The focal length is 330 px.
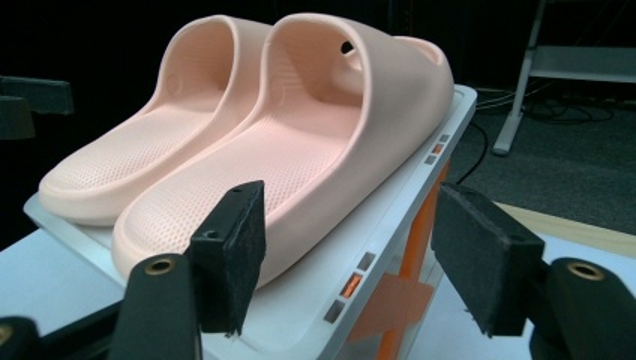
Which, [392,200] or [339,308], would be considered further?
[392,200]

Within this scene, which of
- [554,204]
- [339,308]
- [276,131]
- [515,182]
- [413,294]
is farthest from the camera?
[515,182]

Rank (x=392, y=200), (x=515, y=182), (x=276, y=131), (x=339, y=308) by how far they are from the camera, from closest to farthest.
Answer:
(x=339, y=308) < (x=392, y=200) < (x=276, y=131) < (x=515, y=182)

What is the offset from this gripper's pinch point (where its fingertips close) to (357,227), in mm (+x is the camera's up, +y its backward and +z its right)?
(-16, -45, 10)

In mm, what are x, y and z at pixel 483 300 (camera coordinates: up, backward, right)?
(-27, -73, 38)

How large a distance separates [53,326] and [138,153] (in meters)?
0.294

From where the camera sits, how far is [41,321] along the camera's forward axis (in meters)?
0.353

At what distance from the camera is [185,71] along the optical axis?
26.5 centimetres

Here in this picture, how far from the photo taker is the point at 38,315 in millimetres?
361

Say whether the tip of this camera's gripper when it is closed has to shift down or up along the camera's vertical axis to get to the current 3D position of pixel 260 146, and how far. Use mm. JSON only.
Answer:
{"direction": "up", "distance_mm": 25}

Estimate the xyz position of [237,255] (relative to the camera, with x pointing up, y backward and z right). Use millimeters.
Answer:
(-17, -71, -18)

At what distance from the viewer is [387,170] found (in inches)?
6.86

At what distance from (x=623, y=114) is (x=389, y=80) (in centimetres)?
217.4

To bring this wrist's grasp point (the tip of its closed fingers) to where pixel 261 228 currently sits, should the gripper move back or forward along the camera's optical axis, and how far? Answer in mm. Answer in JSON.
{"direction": "back", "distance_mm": 22}

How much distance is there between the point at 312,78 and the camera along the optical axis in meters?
0.238

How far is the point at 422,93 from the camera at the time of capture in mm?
193

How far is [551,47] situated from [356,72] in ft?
5.737

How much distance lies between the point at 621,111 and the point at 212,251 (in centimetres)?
232.9

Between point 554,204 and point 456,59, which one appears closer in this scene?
point 554,204

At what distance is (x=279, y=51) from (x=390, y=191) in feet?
0.362

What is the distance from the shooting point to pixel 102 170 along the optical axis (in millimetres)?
177

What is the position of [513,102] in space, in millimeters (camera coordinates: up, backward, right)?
(445, -1868, 1131)

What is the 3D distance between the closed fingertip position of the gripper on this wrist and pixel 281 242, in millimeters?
36

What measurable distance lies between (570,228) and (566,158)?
4.601 feet

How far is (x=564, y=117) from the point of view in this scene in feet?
5.672

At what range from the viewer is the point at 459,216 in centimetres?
8.4

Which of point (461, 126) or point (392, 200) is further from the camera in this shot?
point (461, 126)
